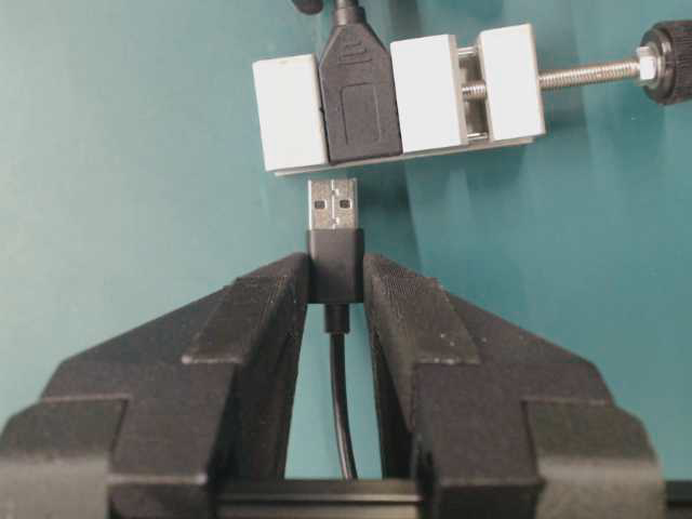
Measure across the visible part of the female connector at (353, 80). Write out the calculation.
Physical span ≈ 1.5 cm
Endpoints: (320, 85), (391, 75)
Span in the image = √((391 - 320)² + (85 - 75)²) = 72 px
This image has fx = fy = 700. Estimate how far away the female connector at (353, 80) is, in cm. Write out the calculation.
Depth = focal length × physical span / span in the image = 700 × 1.5 / 72 = 14.6 cm
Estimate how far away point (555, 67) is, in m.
0.16
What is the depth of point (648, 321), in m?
0.17
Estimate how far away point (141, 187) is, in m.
0.17
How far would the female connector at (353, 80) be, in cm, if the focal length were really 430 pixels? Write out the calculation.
Depth = focal length × physical span / span in the image = 430 × 1.5 / 72 = 9.0 cm
